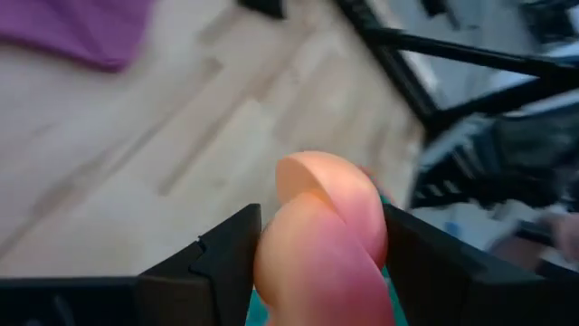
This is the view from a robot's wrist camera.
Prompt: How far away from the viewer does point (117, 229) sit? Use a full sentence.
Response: The range from the camera to point (117, 229) is 0.237 m.

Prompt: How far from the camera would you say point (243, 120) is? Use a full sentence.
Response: The z-distance from the camera to point (243, 120) is 0.338 m.

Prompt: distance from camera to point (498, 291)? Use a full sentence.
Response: Point (498, 291) appears at a camera distance of 0.051 m.

